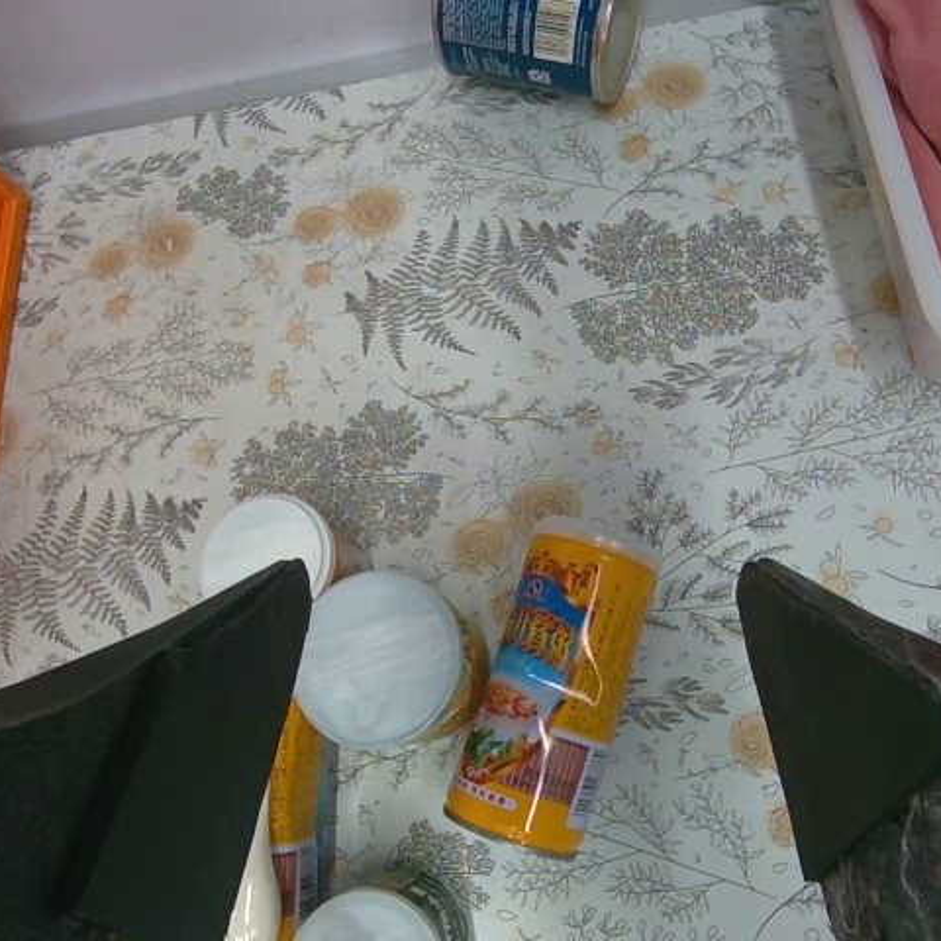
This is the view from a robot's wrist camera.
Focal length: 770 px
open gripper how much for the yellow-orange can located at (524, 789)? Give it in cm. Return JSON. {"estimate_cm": 6.0}
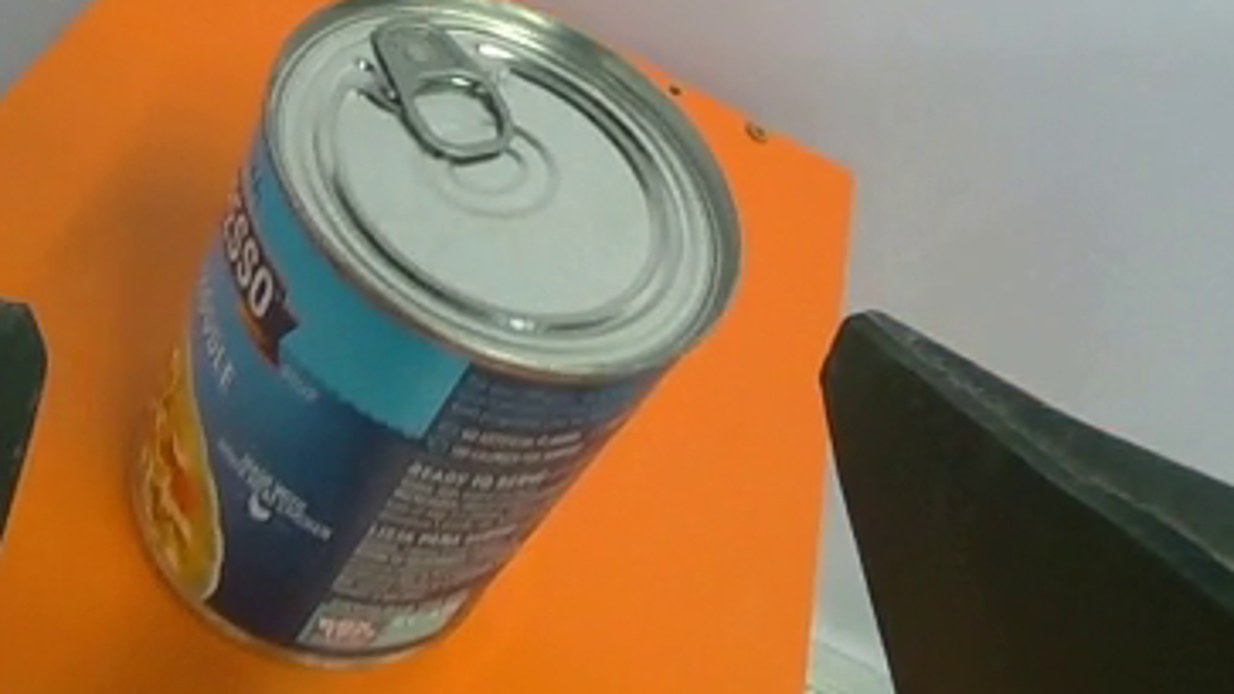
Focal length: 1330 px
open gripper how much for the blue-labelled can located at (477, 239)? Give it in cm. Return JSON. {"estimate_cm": 7.5}
